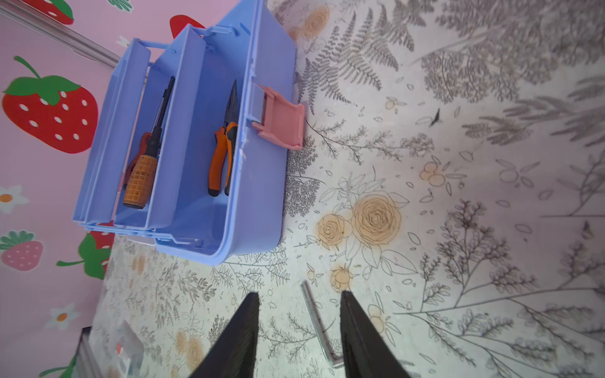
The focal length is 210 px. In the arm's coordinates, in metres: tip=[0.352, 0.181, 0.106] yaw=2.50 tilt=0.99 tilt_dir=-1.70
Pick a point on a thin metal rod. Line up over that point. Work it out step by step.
Thin metal rod: at (335, 361)
Going straight down, the gripper lands at: (368, 287)
Error right in the image ≈ -0.033 m
Error up in the image ≈ -0.051 m
Image right, in the arm's axes = (cos(yaw), sin(yaw)) = (cos(2.50), sin(2.50)) = (-0.801, 0.598)
Image up, in the arm's axes = (-sin(yaw), cos(yaw)) = (-0.598, -0.801)
Move = error right * image right + error up * image up = -0.033 * (-0.801, 0.598) + (-0.051) * (-0.598, -0.801) = (0.057, 0.021) m
Target = tip + move = (0.352, 0.181) + (0.057, 0.021) = (0.409, 0.202) m
Distance to move = sqrt(0.057^2 + 0.021^2) = 0.061 m
Lined up to begin with (within 0.02 m)? 0.061 >= 0.02, so no
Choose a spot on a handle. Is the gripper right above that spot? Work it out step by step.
Handle: at (217, 162)
Going straight down, the gripper lands at: (368, 287)
Error right in the image ≈ -0.195 m
Error up in the image ≈ 0.149 m
Image right, in the arm's axes = (cos(yaw), sin(yaw)) = (cos(2.50), sin(2.50)) = (-0.801, 0.598)
Image up, in the arm's axes = (-sin(yaw), cos(yaw)) = (-0.598, -0.801)
Move = error right * image right + error up * image up = -0.195 * (-0.801, 0.598) + 0.149 * (-0.598, -0.801) = (0.067, -0.236) m
Target = tip + move = (0.352, 0.181) + (0.067, -0.236) = (0.419, -0.055) m
Distance to move = sqrt(0.067^2 + (-0.236)^2) = 0.245 m
Lined up (within 0.02 m)? 0.245 >= 0.02, so no
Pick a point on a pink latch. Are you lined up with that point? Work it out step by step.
Pink latch: at (280, 129)
Going straight down, the gripper lands at: (368, 287)
Error right in the image ≈ -0.063 m
Error up in the image ≈ 0.141 m
Image right, in the arm's axes = (cos(yaw), sin(yaw)) = (cos(2.50), sin(2.50)) = (-0.801, 0.598)
Image up, in the arm's axes = (-sin(yaw), cos(yaw)) = (-0.598, -0.801)
Move = error right * image right + error up * image up = -0.063 * (-0.801, 0.598) + 0.141 * (-0.598, -0.801) = (-0.034, -0.151) m
Target = tip + move = (0.352, 0.181) + (-0.034, -0.151) = (0.318, 0.030) m
Distance to move = sqrt((-0.034)^2 + (-0.151)^2) = 0.155 m
Lined up (within 0.02 m)? 0.155 >= 0.02, so no
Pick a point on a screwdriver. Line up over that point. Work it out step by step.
Screwdriver: at (139, 185)
Going straight down, the gripper lands at: (368, 287)
Error right in the image ≈ -0.242 m
Error up in the image ≈ 0.105 m
Image right, in the arm's axes = (cos(yaw), sin(yaw)) = (cos(2.50), sin(2.50)) = (-0.801, 0.598)
Image up, in the arm's axes = (-sin(yaw), cos(yaw)) = (-0.598, -0.801)
Move = error right * image right + error up * image up = -0.242 * (-0.801, 0.598) + 0.105 * (-0.598, -0.801) = (0.131, -0.229) m
Target = tip + move = (0.352, 0.181) + (0.131, -0.229) = (0.483, -0.048) m
Distance to move = sqrt(0.131^2 + (-0.229)^2) = 0.264 m
Lined up to begin with (within 0.02 m)? 0.264 >= 0.02, so no
